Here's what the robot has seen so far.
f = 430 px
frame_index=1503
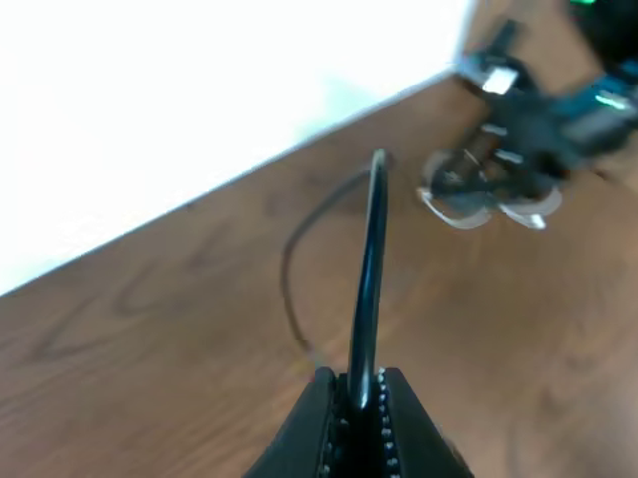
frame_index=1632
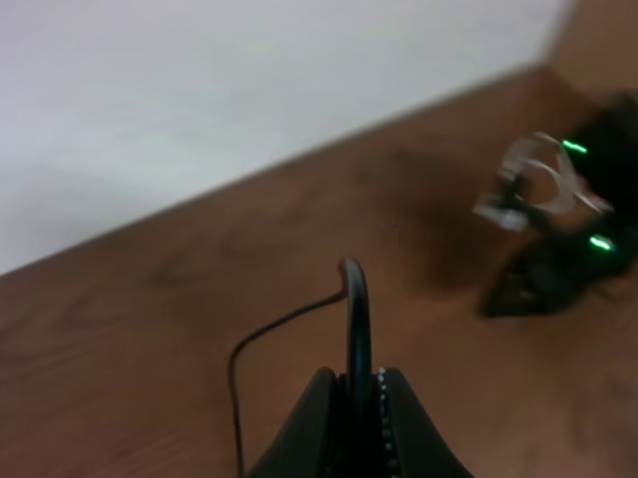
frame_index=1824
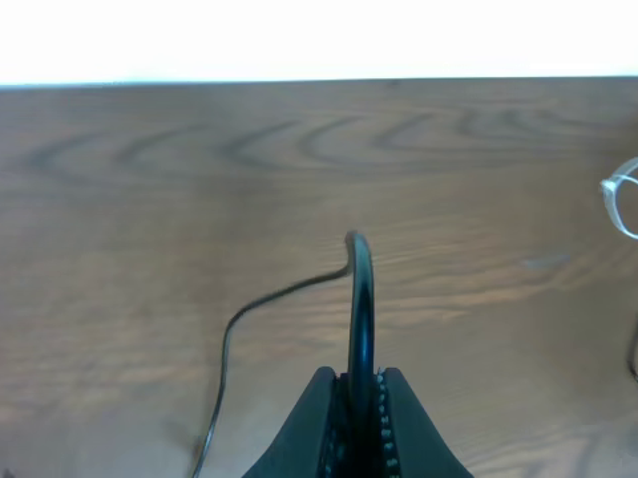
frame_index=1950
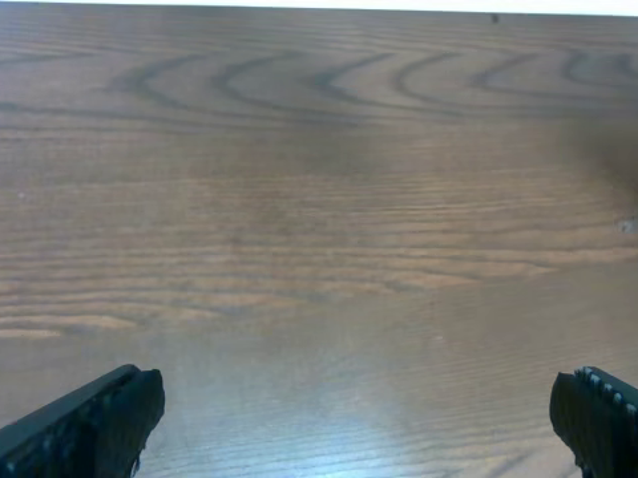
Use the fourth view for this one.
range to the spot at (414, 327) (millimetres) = 441
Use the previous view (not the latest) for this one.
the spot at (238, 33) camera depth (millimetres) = 497
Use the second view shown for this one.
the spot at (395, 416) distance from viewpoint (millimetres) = 71
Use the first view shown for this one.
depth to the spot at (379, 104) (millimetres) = 846
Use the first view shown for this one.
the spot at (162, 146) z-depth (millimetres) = 579
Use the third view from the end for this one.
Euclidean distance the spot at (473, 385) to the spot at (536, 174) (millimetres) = 413
